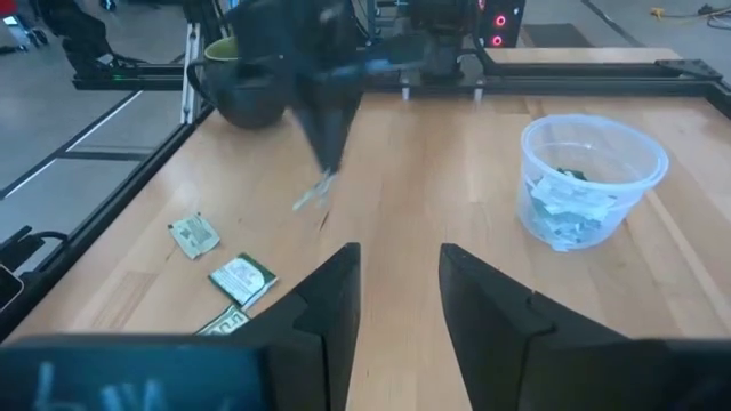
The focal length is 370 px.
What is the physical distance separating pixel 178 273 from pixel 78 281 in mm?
93

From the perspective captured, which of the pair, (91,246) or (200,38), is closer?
(91,246)

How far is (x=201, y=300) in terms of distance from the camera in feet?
1.03

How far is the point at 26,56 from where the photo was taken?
3287mm

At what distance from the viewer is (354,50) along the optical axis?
0.919 feet

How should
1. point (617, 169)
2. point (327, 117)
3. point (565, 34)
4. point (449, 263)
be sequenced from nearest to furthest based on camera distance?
1. point (449, 263)
2. point (327, 117)
3. point (617, 169)
4. point (565, 34)

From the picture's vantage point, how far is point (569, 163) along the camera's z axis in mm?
355

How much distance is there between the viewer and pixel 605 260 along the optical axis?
31.8 cm

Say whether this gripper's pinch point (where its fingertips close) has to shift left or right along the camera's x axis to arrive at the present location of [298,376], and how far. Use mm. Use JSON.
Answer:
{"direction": "left", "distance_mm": 18}

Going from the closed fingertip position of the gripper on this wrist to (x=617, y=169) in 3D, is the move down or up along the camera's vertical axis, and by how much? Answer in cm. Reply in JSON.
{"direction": "up", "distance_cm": 4.9}

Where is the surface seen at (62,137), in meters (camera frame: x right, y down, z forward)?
(-1.752, -0.384, 2.141)

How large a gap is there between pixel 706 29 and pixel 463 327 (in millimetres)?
3615

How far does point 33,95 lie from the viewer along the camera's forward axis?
8.644 feet

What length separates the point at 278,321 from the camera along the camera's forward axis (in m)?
0.06

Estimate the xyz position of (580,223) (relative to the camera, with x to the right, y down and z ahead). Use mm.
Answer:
(176, 16, 301)

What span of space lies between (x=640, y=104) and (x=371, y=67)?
456 millimetres

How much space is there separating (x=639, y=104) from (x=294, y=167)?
18.97 inches

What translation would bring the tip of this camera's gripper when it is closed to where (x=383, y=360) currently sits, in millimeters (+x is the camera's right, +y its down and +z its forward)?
(3, 93, 156)

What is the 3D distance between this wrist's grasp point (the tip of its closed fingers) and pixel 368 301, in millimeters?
203

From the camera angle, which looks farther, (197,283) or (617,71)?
(617,71)

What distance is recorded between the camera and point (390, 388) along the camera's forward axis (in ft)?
0.82

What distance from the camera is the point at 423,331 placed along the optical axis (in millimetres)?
280

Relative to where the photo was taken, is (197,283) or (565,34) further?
(565,34)

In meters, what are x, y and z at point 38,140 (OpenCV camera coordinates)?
(-1.877, -0.361, 2.126)

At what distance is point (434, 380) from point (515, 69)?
0.49 m

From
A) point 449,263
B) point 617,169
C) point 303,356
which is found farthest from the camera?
point 617,169

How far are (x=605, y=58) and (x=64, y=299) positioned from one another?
31.20 inches
